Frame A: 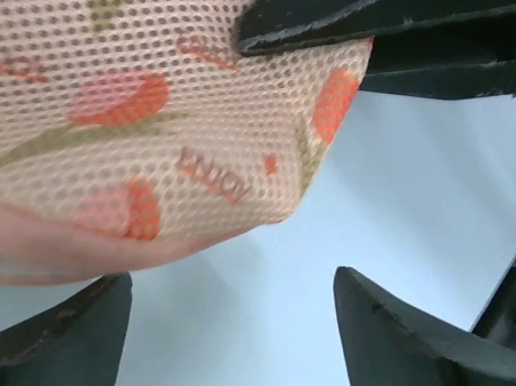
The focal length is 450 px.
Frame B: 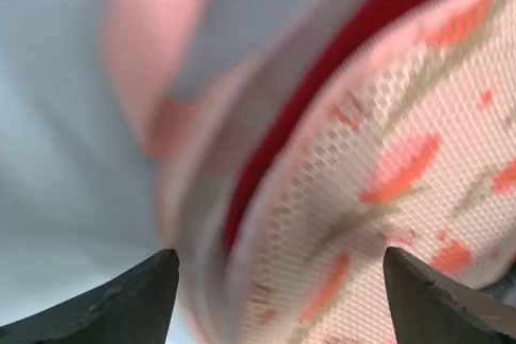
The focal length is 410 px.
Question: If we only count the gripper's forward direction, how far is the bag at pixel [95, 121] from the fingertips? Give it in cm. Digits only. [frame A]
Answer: 1.9

